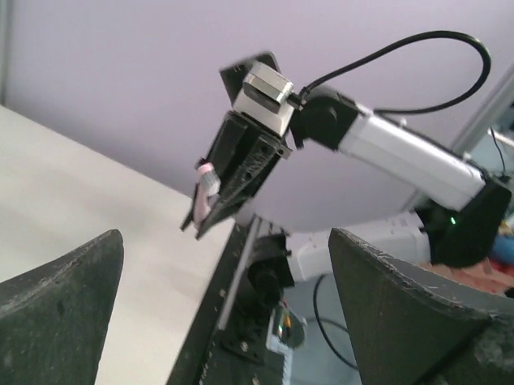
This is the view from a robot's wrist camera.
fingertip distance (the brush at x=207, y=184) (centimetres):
20
